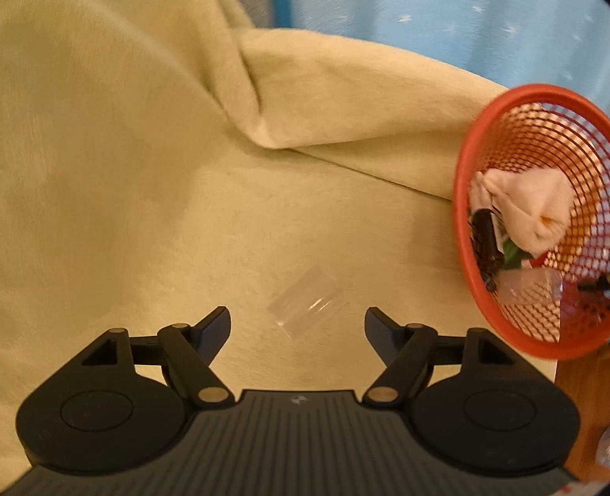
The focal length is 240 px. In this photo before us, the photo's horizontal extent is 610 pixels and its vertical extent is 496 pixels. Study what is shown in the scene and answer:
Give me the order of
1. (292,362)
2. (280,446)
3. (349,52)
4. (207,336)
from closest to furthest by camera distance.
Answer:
(280,446), (207,336), (349,52), (292,362)

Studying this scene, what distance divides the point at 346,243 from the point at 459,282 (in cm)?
15.2

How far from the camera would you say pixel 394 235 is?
274 millimetres

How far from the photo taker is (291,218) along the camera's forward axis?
27.5cm

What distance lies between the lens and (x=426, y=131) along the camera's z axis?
0.21 meters

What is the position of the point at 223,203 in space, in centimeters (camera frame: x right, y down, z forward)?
(-9.5, -5.2, 27.3)

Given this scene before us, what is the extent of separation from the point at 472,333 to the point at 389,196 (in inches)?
9.08

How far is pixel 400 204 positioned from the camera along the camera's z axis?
28.5cm

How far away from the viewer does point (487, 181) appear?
0.15m

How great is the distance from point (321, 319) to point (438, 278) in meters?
0.15

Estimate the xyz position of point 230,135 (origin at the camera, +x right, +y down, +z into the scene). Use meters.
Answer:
(-0.088, -0.135, 0.263)

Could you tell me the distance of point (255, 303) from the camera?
0.25 m

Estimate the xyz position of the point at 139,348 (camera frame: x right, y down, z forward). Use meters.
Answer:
(-0.066, 0.040, 0.076)

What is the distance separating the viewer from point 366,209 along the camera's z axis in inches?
11.08

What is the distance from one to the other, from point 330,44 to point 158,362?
263 millimetres

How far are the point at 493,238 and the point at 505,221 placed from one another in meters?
0.02

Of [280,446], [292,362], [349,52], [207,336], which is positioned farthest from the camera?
[292,362]

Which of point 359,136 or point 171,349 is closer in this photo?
point 171,349

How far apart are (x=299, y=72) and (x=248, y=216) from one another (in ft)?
0.54

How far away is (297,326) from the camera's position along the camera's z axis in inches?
9.64

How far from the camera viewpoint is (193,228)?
10.31 inches

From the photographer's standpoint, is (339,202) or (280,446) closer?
(280,446)
